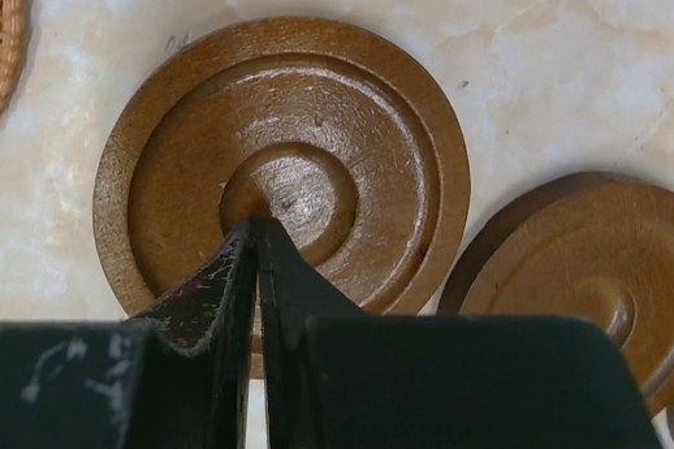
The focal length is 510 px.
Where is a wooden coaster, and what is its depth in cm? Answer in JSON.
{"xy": [302, 121], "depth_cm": 14.2}
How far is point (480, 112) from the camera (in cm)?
16.0
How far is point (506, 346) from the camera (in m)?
0.034
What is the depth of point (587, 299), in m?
0.179
